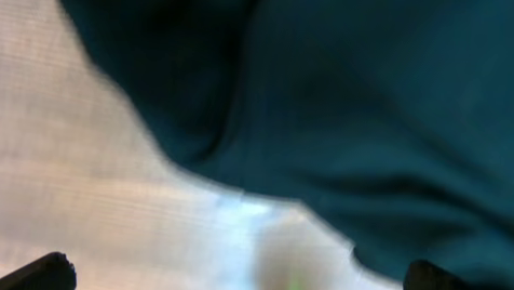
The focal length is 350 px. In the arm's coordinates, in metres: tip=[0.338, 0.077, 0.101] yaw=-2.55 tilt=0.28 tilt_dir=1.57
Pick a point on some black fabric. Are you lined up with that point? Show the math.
Black fabric: at (353, 83)
Going straight down, the gripper lands at: (272, 82)
Offset right in the picture ≈ 0.039 m
Offset up in the picture ≈ 0.001 m
Picture right, in the arm's axes = (cos(yaw), sin(yaw)) = (cos(-2.55), sin(-2.55)) = (-0.830, -0.558)
Picture up, in the arm's axes = (-sin(yaw), cos(yaw)) = (0.558, -0.830)
Move = offset right * picture right + offset up * picture up = 0.039 * (-0.830, -0.558) + 0.001 * (0.558, -0.830) = (-0.032, -0.023) m
New position = tip + move = (0.338, 0.077) + (-0.032, -0.023) = (0.306, 0.054) m
Length of the move = sqrt((-0.032)^2 + (-0.023)^2) = 0.039 m
Lined up (within 0.02 m)? 0.039 >= 0.02, so no
